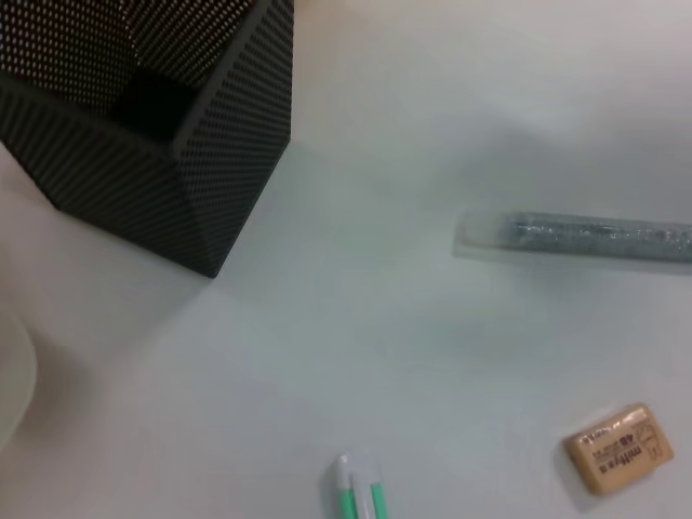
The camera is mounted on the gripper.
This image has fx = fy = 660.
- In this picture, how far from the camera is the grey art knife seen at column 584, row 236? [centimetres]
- Its depth is about 26.4cm.
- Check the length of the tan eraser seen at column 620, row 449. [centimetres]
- It's about 3.4cm long.
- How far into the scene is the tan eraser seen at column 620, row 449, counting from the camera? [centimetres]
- Somewhere near 23.8cm.
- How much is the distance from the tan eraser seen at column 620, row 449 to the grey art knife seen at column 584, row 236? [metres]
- Around 0.082m.
